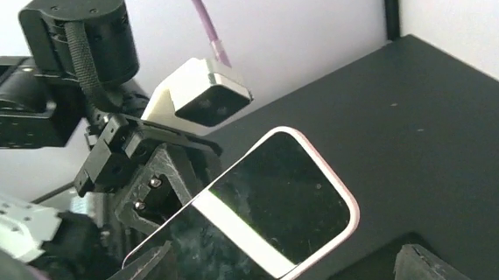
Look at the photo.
Estimate depth: the phone at 273,215.
=> Around 192 millimetres.
Sideways, where's the phone at 273,215 compared to the fingertips?
=> 6 millimetres left, approximately.
